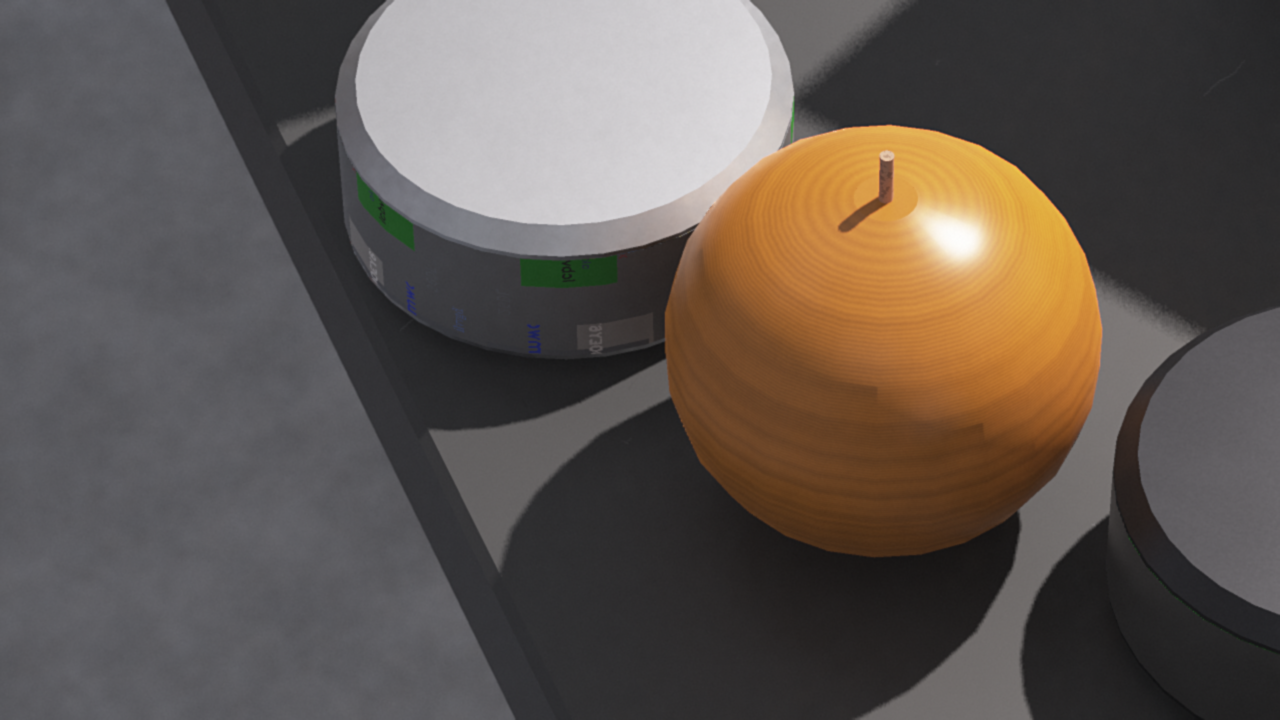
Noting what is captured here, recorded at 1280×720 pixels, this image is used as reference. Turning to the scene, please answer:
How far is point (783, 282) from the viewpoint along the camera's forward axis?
0.897 m

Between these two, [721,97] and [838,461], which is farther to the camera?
[721,97]

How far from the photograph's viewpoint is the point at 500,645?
3.106 ft

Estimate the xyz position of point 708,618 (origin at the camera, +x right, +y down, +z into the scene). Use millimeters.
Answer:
(12, 46, 932)

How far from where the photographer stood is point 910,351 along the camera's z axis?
89.1 cm

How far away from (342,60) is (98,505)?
3.833ft

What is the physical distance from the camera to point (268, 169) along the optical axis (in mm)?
1030

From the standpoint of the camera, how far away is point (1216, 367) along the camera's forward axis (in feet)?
3.029

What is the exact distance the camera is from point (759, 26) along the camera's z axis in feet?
3.232

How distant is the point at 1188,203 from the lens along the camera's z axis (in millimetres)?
1000

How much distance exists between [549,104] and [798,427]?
0.341 feet

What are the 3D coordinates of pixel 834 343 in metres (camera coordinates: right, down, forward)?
(0.033, -0.003, 0.892)

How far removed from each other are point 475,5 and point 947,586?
0.482 feet

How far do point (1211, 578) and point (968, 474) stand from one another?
0.045 m

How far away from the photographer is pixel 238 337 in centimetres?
224.6

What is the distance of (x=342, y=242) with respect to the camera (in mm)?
997

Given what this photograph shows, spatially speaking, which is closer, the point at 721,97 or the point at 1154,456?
the point at 1154,456

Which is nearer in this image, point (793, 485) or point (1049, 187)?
point (793, 485)

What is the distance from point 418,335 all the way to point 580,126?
0.050 m

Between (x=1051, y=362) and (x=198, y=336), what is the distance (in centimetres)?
136.9

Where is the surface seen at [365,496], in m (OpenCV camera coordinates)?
(-0.113, 0.056, 2.183)
